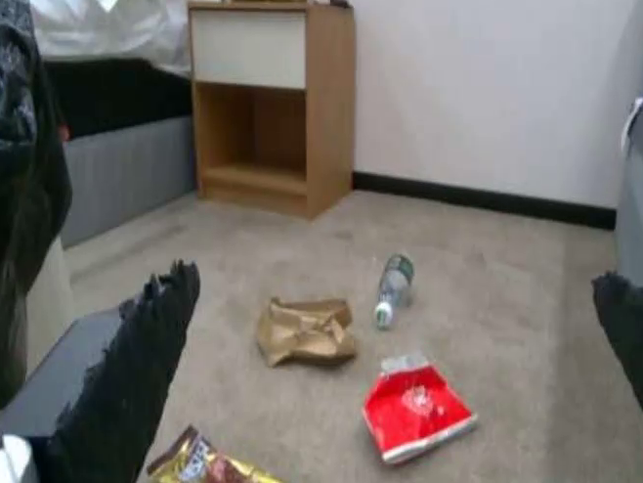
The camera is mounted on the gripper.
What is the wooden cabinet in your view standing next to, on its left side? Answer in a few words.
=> A bed with a grey base
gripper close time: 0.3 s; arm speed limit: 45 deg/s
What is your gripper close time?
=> Your gripper close time is 0.3 s.
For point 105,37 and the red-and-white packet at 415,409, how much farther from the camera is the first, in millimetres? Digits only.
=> 590
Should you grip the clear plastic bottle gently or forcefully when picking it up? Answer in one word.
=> Gently
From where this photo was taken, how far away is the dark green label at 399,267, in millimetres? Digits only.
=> 943
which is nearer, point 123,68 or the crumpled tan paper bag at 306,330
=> crumpled tan paper bag at 306,330
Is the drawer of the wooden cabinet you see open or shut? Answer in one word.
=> Shut
